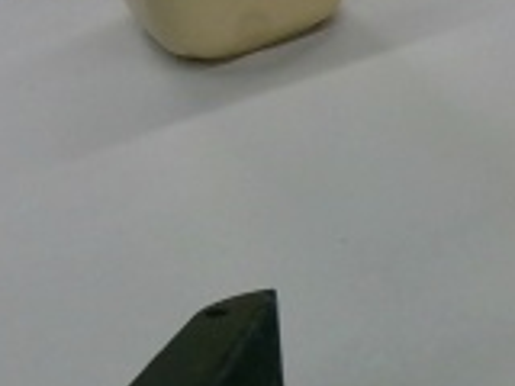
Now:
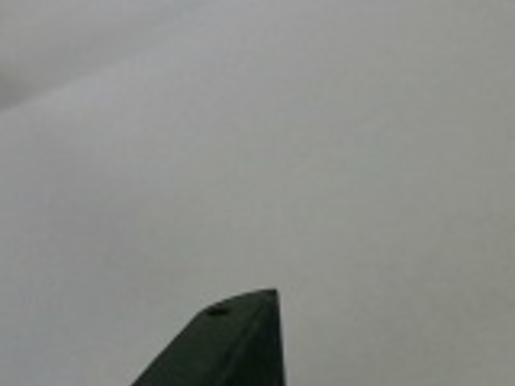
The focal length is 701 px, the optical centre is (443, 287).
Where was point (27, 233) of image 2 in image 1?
[416, 149]
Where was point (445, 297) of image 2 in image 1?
out of view
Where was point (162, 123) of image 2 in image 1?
[506, 78]
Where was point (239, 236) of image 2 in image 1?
out of view
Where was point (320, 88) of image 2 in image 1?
out of view
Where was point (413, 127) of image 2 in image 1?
out of view
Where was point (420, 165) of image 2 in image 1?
out of view
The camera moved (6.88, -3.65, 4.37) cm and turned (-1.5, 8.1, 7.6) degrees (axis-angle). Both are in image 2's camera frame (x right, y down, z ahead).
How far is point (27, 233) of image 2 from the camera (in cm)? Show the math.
In image 1: (416, 149)
Lens distortion: small
With the camera's turn undone = (416, 149) rotated by (1.5, -8.1, -7.6) degrees = (296, 139)
Shift in x = 296 − 27 = 269 px
Pixels from centre = 296 − 443 = -147 px
Depth = (focal length × move right − pixels from centre × move ahead) / shift = (701 × 6.88 − (-147) × 4.37) / 269 = (4822.88 − (-642.39)) / 269 = 5465.27 / 269 = 20.3 cm
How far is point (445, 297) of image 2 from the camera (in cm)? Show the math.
In image 1: out of view, so can't triangulate
Depth ≈ 18.4 cm
